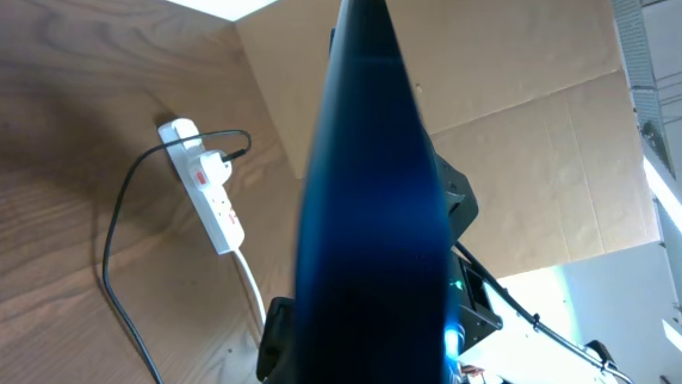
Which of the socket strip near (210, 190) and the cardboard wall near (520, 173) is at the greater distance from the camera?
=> The cardboard wall.
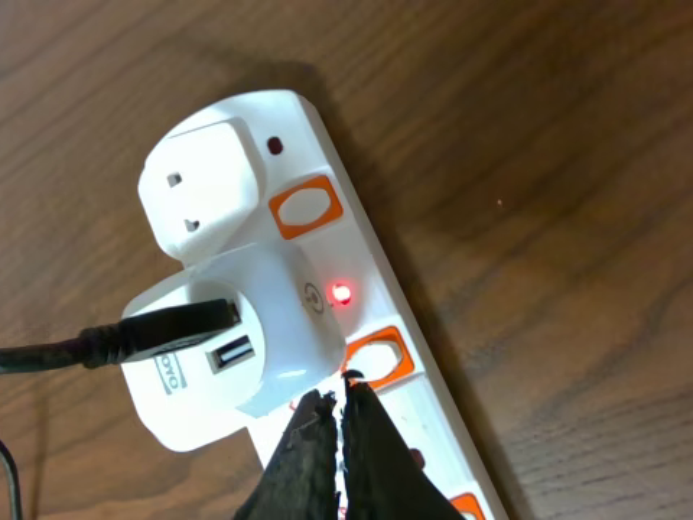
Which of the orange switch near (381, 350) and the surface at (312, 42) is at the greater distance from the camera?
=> The surface at (312, 42).
